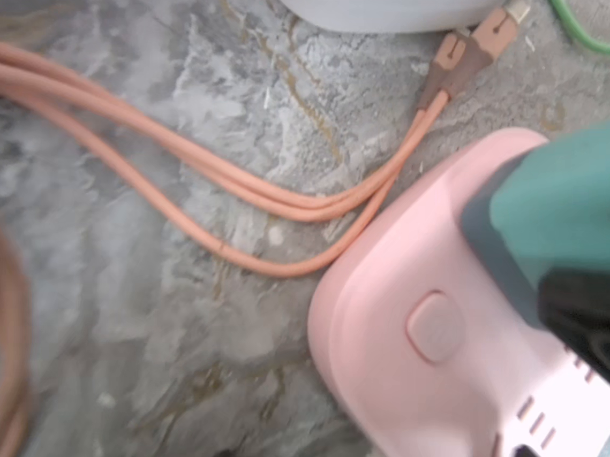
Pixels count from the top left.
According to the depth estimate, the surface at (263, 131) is 11.5 cm from the camera.
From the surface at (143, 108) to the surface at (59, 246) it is 3.9 cm.
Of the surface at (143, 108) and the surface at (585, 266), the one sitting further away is the surface at (143, 108).
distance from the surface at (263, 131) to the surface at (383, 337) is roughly 6.7 cm
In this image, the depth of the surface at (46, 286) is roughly 10.2 cm.
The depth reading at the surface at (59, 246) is 10.3 cm.
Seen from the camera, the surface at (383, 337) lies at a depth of 8.6 cm.
